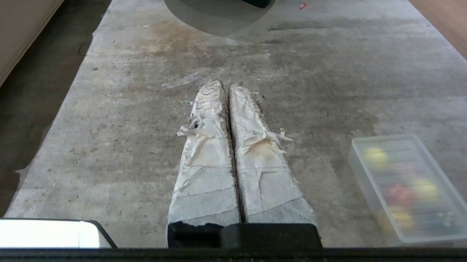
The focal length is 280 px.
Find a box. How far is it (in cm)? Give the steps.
Position in the image: (424, 215)
Edges: (371, 209), (443, 173)
Apparent size = sqrt((443 - 371)^2 + (209 - 173)^2) = 80 px
Real size ≈ 19.7 cm
Depth = focal length * real size / apparent size = 280 * 19.7 / 80 = 69.0 cm
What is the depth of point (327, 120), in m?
0.885
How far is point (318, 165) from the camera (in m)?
0.785
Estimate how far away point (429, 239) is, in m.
0.582
